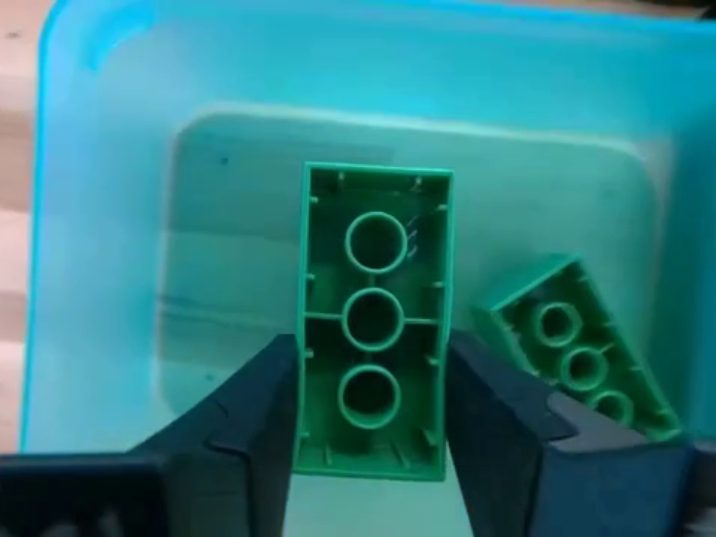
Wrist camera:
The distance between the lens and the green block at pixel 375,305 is 0.104 m.
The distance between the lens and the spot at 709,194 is 0.165 m.
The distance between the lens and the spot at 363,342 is 0.100 m.
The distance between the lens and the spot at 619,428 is 0.067 m.
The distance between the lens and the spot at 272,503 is 0.076 m.
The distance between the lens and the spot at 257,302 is 0.164 m.
